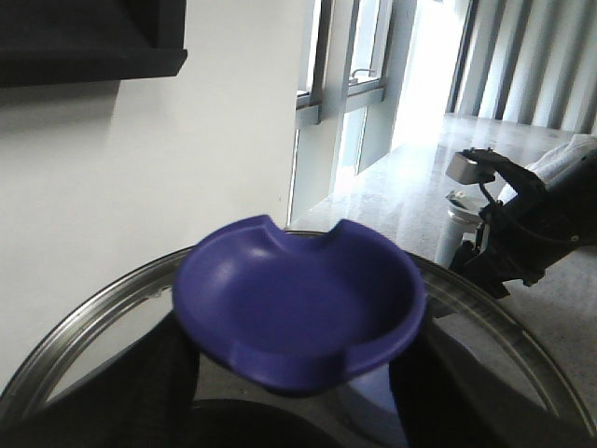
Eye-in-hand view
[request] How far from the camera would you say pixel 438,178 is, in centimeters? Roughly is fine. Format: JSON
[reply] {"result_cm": 124}
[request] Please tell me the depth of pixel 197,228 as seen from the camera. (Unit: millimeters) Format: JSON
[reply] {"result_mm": 594}
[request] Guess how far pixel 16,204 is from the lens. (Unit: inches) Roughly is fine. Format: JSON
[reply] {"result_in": 14}
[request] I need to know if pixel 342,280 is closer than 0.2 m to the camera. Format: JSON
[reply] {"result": true}
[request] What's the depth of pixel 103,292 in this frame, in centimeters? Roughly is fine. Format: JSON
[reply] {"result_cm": 16}
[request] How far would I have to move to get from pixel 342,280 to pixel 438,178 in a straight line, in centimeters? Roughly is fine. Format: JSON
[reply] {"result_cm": 119}
